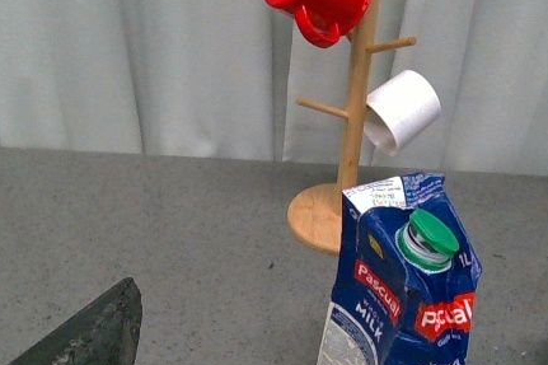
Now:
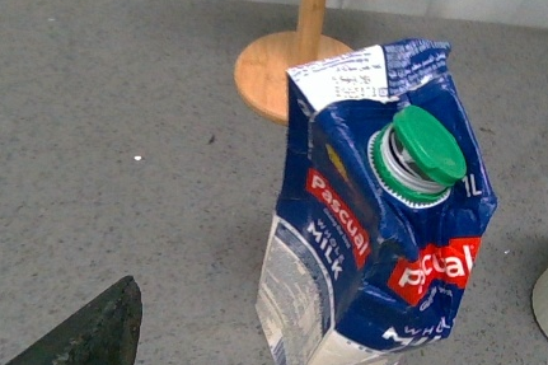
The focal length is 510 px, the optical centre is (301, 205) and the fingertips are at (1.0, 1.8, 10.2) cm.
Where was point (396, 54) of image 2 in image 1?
[409, 181]
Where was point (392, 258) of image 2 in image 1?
[415, 307]
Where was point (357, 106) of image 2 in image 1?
[387, 210]
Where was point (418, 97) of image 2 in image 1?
[426, 206]
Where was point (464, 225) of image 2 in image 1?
[463, 286]
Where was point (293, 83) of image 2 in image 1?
[346, 198]
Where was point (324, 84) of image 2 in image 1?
[366, 198]
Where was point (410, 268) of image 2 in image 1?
[427, 311]
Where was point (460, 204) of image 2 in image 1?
[459, 271]
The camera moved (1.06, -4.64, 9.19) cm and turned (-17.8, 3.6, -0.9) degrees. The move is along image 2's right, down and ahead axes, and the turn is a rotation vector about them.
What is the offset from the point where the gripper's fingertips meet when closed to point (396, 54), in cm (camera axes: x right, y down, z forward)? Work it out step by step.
In image 1: (409, 181)
Lens distortion: small
Without the rotation = (409, 181) rotated by (17.8, -3.6, 0.9) degrees = (383, 17)
Shift in y = 17 - 54 = -37 px
Pixels from centre = 17 - 205 = -188 px
Depth = (focal length * move down - pixels from centre * move ahead) / shift = (510 * (-4.64) - (-188) * 9.19) / (-37) = (-2366.4 - (-1727.72)) / (-37) = -638.68 / (-37) = 17.3 cm
Right of the camera = (x - centre x) * depth / focal length = (396 - 301) * 17.3 / 510 = 3.2 cm
Down from the camera = (y - centre y) * depth / focal length = (54 - 205) * 17.3 / 510 = -5.1 cm
From the fingertips = (right, down, depth) - fingertips = (3.2, -5.1, 17.3) - (1.0, 1.8, 10.2) = (2.2, -6.9, 7.1) cm
Between the fingers? no
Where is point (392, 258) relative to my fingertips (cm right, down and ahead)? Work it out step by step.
In image 1: (415, 307)
Lens distortion: small
Without the rotation = (415, 307) rotated by (17.8, -3.6, 0.9) degrees = (380, 148)
Shift in y = 148 - 258 = -110 px
Pixels from centre = 148 - 205 = -57 px
Depth = (focal length * move down - pixels from centre * move ahead) / shift = (510 * (-4.64) - (-57) * 9.19) / (-110) = (-2366.4 - (-523.83)) / (-110) = -1842.57 / (-110) = 16.8 cm
Right of the camera = (x - centre x) * depth / focal length = (392 - 301) * 16.8 / 510 = 3.0 cm
Down from the camera = (y - centre y) * depth / focal length = (258 - 205) * 16.8 / 510 = 1.7 cm
From the fingertips = (right, down, depth) - fingertips = (3.0, 1.7, 16.8) - (1.0, 1.8, 10.2) = (2.0, -0.1, 6.6) cm
Between the fingers? no
